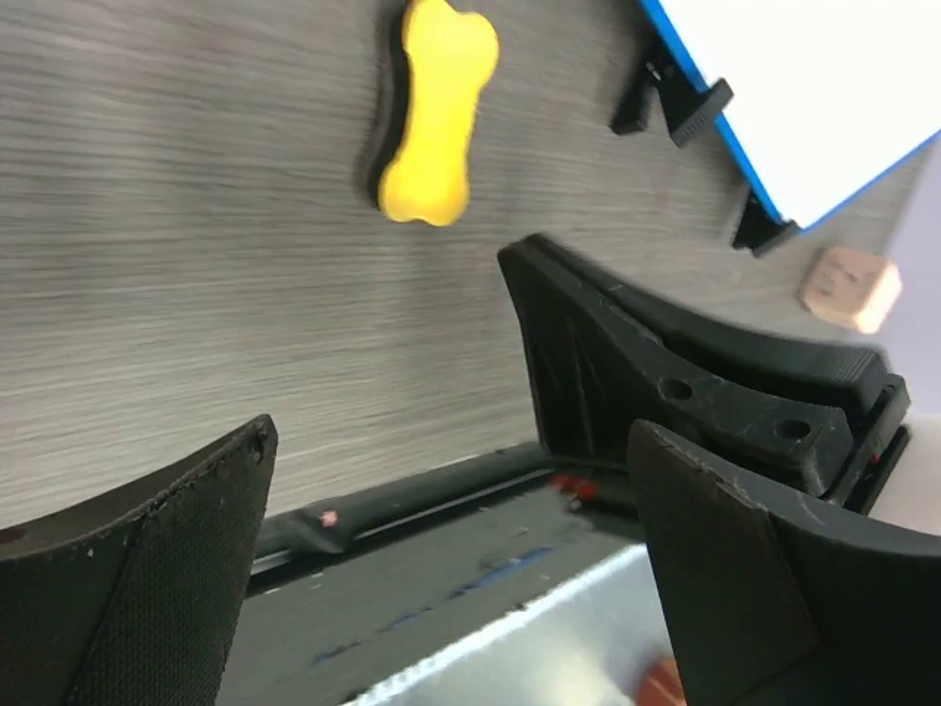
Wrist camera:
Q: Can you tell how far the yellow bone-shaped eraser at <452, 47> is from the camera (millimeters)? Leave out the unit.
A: 189
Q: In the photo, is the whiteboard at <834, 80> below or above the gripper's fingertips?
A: above
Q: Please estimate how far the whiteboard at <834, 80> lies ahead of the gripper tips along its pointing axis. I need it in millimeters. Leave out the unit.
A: 212
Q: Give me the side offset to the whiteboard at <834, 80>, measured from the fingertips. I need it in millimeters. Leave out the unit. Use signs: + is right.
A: +190
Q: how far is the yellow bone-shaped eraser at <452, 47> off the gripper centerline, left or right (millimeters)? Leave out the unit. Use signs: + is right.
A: -2
